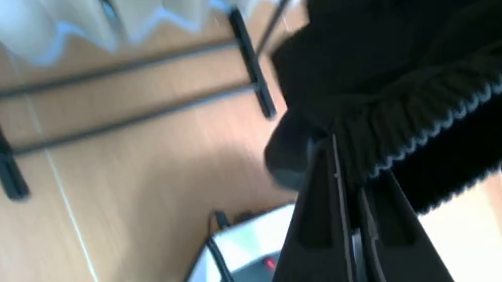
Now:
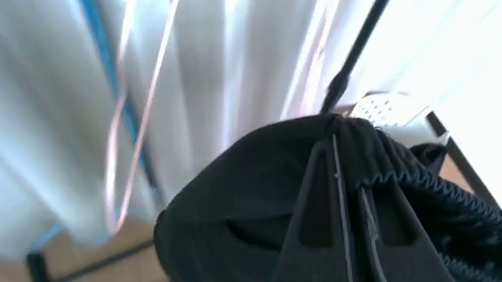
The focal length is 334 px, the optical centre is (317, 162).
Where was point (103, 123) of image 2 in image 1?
out of view
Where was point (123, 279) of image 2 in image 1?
[75, 106]
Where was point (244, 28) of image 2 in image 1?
out of view
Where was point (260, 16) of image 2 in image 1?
out of view
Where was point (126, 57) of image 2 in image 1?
out of view
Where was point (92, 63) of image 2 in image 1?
out of view
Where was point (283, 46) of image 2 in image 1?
out of view
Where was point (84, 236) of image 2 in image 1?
[19, 47]
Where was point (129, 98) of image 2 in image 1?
out of view
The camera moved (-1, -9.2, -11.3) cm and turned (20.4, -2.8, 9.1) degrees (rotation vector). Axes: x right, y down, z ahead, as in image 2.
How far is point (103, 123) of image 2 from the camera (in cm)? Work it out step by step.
Match in image 1: out of view, so can't triangulate
Estimated depth ≈ 70.3 cm
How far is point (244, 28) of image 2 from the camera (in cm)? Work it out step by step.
Match in image 1: out of view, so can't triangulate
Estimated depth ≈ 70.5 cm
